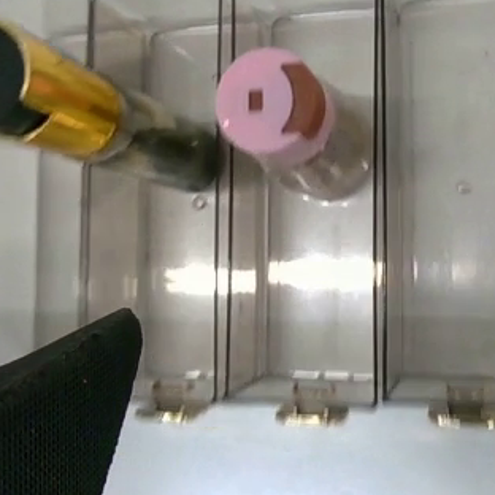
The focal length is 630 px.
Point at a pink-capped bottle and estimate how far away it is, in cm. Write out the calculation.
Position in the image: (281, 115)
Edge pixels: (262, 164), (329, 88)
Size in the image = √((329 - 262)² + (164 - 88)²) = 101 px
Physical size ≈ 4.5 cm
Distance from the camera = focal length × physical size / size in the image = 630 × 4.5 / 101 = 28.1 cm
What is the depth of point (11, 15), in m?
0.42
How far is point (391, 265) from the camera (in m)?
0.36
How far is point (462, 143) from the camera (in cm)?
35.8
